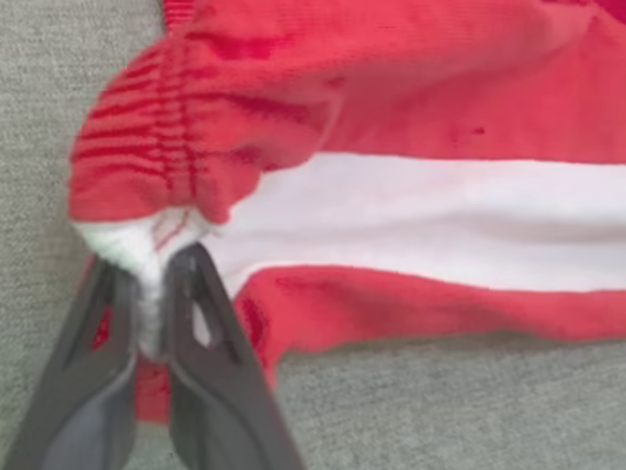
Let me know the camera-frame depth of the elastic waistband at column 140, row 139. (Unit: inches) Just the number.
3.6
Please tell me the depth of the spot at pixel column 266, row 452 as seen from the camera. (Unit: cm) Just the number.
7.1
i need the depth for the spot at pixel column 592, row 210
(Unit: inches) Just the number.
6.9
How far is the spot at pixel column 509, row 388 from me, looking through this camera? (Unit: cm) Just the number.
17.8
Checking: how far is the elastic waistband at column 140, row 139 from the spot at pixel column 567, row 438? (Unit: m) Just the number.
0.135
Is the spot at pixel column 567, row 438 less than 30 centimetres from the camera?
yes
